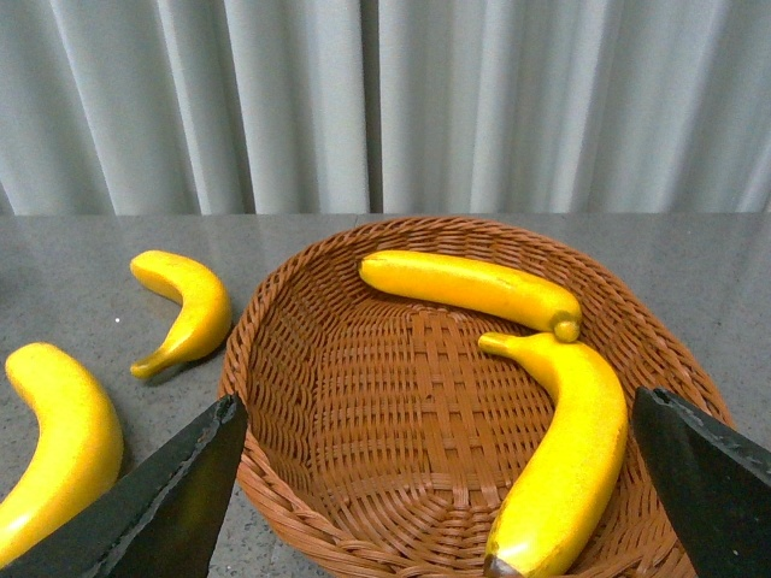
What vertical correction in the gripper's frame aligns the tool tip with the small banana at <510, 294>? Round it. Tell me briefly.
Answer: You'd move 11 cm down.
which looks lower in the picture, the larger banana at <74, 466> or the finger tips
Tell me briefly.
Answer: In the picture, the larger banana at <74, 466> appears lower than the finger tips.
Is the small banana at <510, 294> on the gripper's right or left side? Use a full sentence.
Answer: To reach the small banana at <510, 294>, the hand has to go right.
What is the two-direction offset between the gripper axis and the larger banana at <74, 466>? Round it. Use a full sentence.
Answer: For a straight-on approach to the larger banana at <74, 466>, shift the end effector 16 cm to the left and 12 cm down.
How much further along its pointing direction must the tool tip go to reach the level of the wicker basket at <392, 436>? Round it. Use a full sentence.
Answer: The fingertips would come level with the wicker basket at <392, 436> after a forward move of 13 cm.
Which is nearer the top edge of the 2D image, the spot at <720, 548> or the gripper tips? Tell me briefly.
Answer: The gripper tips are nearer the top of the 2D image than the spot at <720, 548>.
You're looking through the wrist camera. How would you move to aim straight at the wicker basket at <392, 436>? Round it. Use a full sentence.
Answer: For a straight-on approach to the wicker basket at <392, 436>, shift the end effector 0 cm to the left and 15 cm down.
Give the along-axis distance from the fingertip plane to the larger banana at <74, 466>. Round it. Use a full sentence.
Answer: The remaining forward travel before the fingers are even with the larger banana at <74, 466> is 8 cm.
